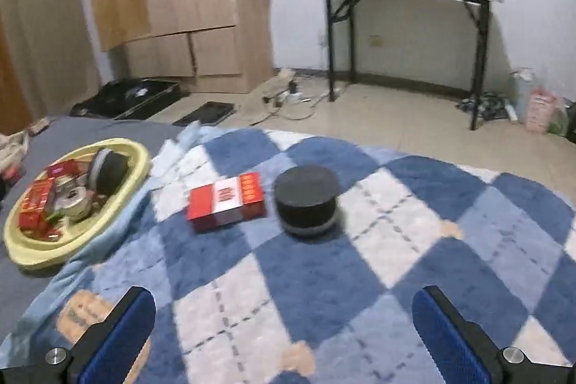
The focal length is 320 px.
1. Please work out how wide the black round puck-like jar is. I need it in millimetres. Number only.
71
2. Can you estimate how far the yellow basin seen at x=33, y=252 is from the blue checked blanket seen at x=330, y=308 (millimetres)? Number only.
422
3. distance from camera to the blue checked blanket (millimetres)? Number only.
285
